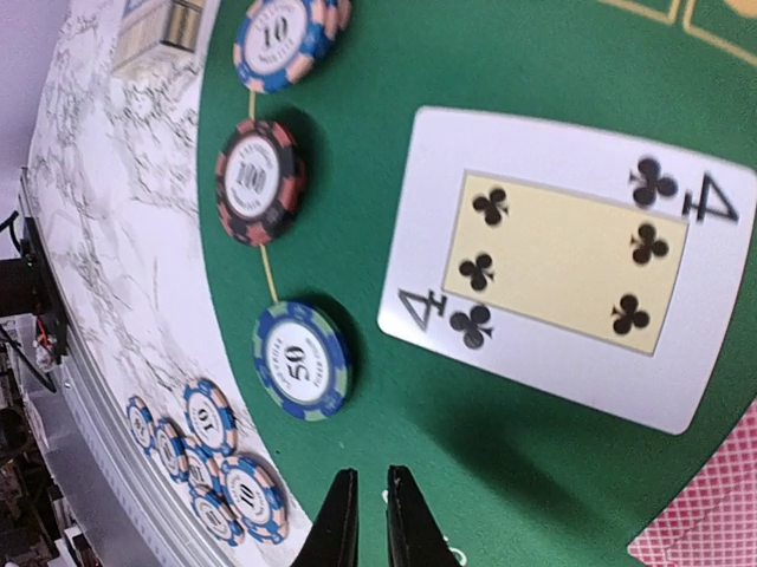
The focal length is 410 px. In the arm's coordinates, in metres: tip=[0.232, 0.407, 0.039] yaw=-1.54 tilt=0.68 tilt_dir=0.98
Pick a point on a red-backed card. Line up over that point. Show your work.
Red-backed card: pixel (681, 532)
Going straight down, the gripper lands at: (416, 449)
Gap right in the image ≈ 0.082 m
Gap up in the image ≈ -0.014 m
Image right, in the arm's axes = (cos(yaw), sin(yaw)) = (cos(-1.54), sin(-1.54)) = (0.031, -1.000)
Image up, in the arm's axes = (-sin(yaw), cos(yaw)) = (1.000, 0.031)
Move = gap right × image right + gap up × image up = 0.082 × (0.031, -1.000) + (-0.014) × (1.000, 0.031) = (-0.011, -0.082) m
Goal = tip + move = (0.232, 0.407) + (-0.011, -0.082) = (0.221, 0.325) m
Distance to move = √((-0.011)² + (-0.082)²) = 0.083 m
Lined up before the move (within 0.02 m)? 0.083 ≥ 0.02, so no
